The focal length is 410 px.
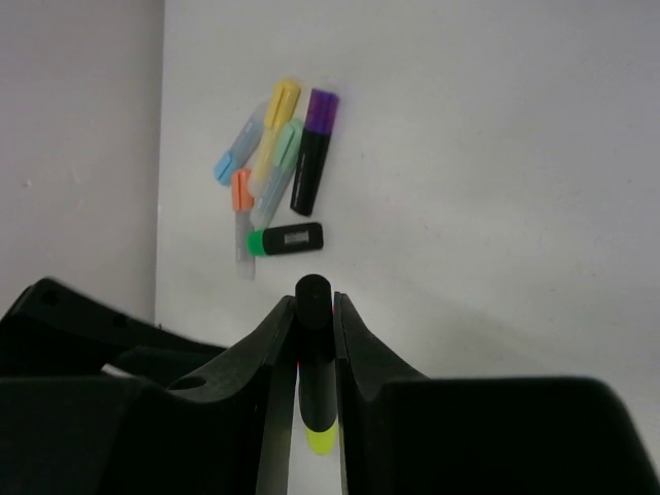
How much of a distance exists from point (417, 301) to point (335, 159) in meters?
0.133

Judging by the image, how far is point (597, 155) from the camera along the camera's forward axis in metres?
0.193

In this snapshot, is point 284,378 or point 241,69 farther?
point 241,69

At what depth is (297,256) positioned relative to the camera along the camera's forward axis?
0.378 m

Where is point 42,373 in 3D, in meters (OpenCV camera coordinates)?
(-0.132, 0.056, 0.184)

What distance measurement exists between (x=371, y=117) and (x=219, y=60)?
267mm

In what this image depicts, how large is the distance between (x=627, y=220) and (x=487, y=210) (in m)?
0.069

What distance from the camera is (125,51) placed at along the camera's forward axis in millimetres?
620

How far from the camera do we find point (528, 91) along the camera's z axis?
0.705 feet

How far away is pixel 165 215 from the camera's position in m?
0.632

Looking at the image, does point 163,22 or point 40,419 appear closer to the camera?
point 40,419

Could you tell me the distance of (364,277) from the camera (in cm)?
31.5

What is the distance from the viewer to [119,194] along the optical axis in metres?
0.659

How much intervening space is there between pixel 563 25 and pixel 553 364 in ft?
0.567

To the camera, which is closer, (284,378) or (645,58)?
(284,378)

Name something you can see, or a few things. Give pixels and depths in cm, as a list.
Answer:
- purple-capped pen [315, 154]: 32.9 cm

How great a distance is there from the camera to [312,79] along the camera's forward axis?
0.347 metres

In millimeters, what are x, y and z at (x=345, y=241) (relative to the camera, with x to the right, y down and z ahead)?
(11, -7, 329)
